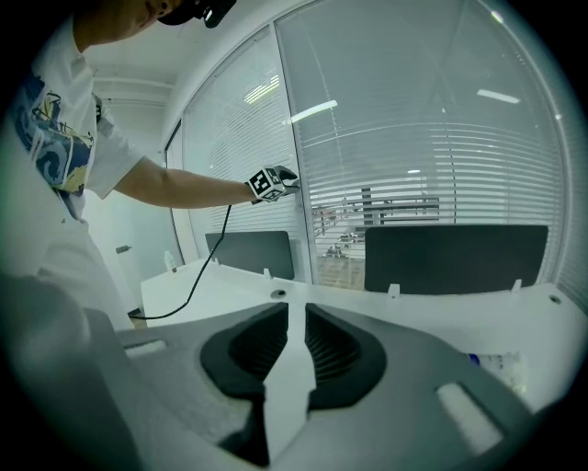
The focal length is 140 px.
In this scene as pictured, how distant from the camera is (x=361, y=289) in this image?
490 millimetres

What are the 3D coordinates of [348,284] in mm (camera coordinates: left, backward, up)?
(-215, -518, -206)

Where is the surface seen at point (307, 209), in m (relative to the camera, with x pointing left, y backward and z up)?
(-0.049, -0.551, 0.097)

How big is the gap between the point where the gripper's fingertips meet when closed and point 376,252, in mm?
414

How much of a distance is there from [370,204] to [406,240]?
0.16 metres

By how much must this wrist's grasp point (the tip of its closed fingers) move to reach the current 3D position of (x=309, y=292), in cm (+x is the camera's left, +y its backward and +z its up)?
(-6.5, -43.7, -19.2)

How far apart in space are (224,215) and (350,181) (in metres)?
0.77

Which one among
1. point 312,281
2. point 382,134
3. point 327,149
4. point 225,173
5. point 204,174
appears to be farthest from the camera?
point 204,174

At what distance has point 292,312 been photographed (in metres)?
0.45

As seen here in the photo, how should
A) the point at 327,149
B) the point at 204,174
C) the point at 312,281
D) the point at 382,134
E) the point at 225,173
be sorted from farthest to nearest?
1. the point at 204,174
2. the point at 225,173
3. the point at 312,281
4. the point at 327,149
5. the point at 382,134

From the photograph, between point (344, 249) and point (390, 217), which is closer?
point (390, 217)

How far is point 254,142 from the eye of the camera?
0.61 meters

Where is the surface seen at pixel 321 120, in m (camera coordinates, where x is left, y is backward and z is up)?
(-0.100, -0.441, 0.435)

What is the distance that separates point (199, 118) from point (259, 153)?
905 mm

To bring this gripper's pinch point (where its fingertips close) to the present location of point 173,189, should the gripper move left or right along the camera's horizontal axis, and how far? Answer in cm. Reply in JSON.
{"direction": "left", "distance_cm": 26.4}

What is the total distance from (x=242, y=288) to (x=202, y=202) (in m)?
0.48

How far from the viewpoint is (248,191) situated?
39.0 cm

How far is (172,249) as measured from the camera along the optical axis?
120.1 cm

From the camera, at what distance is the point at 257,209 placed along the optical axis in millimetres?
682

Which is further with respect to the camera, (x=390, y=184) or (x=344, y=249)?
(x=344, y=249)

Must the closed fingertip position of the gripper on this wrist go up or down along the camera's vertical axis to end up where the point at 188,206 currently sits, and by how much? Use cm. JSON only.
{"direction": "up", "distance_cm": 12.0}

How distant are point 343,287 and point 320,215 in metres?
0.31

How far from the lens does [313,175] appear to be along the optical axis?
0.51 meters

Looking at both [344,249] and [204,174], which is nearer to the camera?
[344,249]

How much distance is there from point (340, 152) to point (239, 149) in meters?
0.55

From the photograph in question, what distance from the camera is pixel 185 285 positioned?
0.70 meters

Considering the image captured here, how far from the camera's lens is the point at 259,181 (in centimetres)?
35.2
